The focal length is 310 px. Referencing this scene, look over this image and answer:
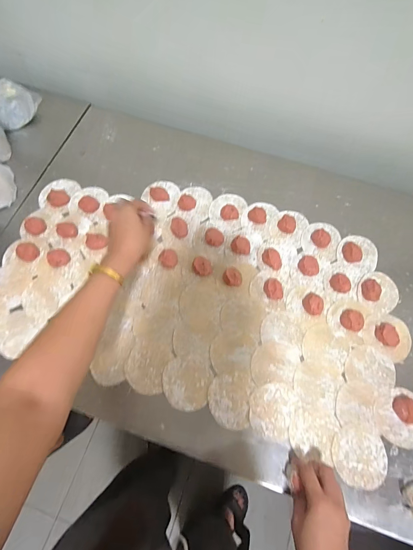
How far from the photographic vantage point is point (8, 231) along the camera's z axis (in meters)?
0.59

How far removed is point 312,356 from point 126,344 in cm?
31.3

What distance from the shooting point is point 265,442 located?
46.6cm

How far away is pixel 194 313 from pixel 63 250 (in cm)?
27.0

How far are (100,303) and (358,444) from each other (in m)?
0.43

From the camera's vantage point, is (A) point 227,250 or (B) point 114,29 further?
(B) point 114,29

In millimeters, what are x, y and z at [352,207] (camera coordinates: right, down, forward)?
(298, -138, 626)

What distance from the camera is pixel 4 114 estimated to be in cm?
63.9

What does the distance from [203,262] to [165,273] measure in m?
0.07

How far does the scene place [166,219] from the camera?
606 millimetres

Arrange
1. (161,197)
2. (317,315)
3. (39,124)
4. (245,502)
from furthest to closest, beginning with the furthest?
(245,502)
(39,124)
(161,197)
(317,315)

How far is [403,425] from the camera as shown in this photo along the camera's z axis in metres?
0.48

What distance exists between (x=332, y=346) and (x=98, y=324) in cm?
38.0

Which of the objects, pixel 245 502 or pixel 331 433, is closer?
pixel 331 433

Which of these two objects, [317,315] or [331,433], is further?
[317,315]

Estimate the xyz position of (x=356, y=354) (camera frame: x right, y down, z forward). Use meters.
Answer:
(0.251, 0.134, 0.514)

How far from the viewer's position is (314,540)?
1.173 ft

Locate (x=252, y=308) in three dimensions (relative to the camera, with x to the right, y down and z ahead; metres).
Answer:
(0.080, 0.060, 0.540)

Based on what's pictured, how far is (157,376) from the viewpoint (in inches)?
19.54

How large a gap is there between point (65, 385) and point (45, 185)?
469 mm

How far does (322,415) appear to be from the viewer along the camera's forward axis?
479 mm

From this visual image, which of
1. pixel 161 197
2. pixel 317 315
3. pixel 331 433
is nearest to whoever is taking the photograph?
pixel 331 433

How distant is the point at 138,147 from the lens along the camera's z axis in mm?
674
